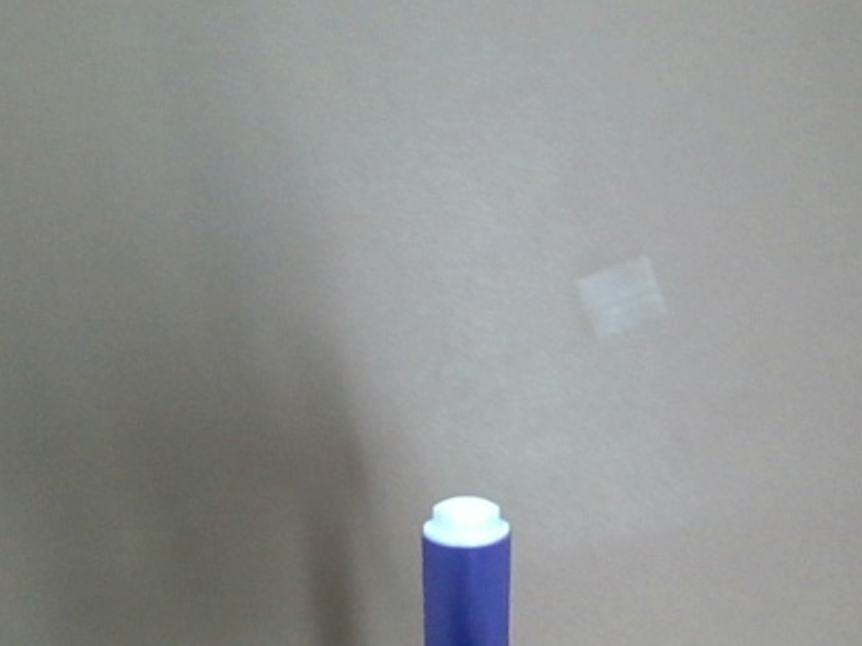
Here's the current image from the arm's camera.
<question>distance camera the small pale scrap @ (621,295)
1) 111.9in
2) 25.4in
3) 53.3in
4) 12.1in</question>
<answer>4) 12.1in</answer>
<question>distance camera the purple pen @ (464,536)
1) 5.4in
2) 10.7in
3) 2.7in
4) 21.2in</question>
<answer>1) 5.4in</answer>
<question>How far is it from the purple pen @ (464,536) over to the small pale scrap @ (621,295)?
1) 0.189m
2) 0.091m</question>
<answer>1) 0.189m</answer>
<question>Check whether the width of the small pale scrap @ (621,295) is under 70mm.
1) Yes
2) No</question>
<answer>1) Yes</answer>
